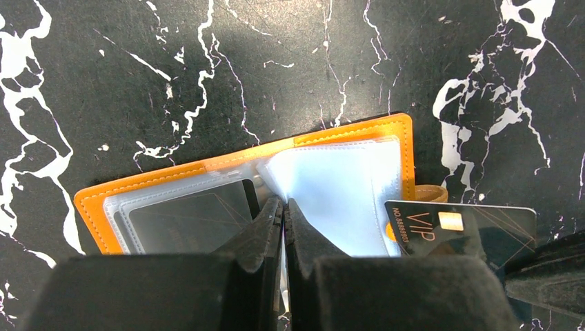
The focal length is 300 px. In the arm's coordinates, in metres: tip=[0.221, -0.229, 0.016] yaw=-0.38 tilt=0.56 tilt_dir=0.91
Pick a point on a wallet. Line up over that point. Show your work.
Wallet: at (173, 209)
Going straight down, the gripper lands at: (281, 201)
Gap right in the picture ≈ -0.053 m
Gap up in the picture ≈ -0.001 m
Picture right, in the arm's axes = (cos(yaw), sin(yaw)) = (cos(-0.38), sin(-0.38)) = (0.929, -0.371)
Picture up, in the arm's axes = (-sin(yaw), cos(yaw)) = (0.371, 0.929)
Move = gap right * picture right + gap up * picture up = -0.053 * (0.929, -0.371) + (-0.001) * (0.371, 0.929) = (-0.050, 0.019) m
Target = tip + move = (0.221, -0.229) + (-0.050, 0.019) = (0.171, -0.210) m
Distance to move = sqrt((-0.050)^2 + 0.019^2) = 0.053 m
Lined up to begin with (within 0.02 m)? 0.053 >= 0.02, so no
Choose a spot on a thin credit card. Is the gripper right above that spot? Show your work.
Thin credit card: at (488, 232)
Going straight down, the gripper lands at: (281, 201)
Gap right in the picture ≈ 0.078 m
Gap up in the picture ≈ 0.002 m
Picture right, in the arm's axes = (cos(yaw), sin(yaw)) = (cos(-0.38), sin(-0.38)) = (0.929, -0.371)
Picture up, in the arm's axes = (-sin(yaw), cos(yaw)) = (0.371, 0.929)
Move = gap right * picture right + gap up * picture up = 0.078 * (0.929, -0.371) + 0.002 * (0.371, 0.929) = (0.073, -0.027) m
Target = tip + move = (0.221, -0.229) + (0.073, -0.027) = (0.294, -0.256) m
Distance to move = sqrt(0.073^2 + (-0.027)^2) = 0.078 m
Lined up (within 0.02 m)? 0.078 >= 0.02, so no
